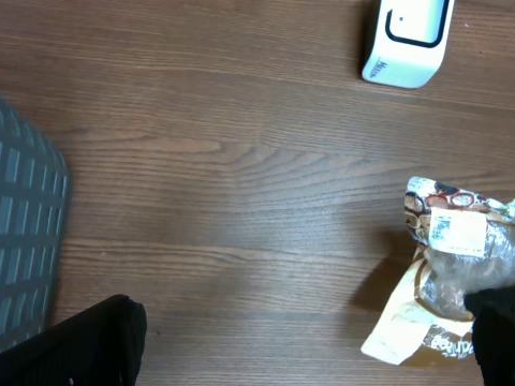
> Check whether the white barcode label sits less than 20 in away from the jaw tips.
[a] No
[b] Yes
b
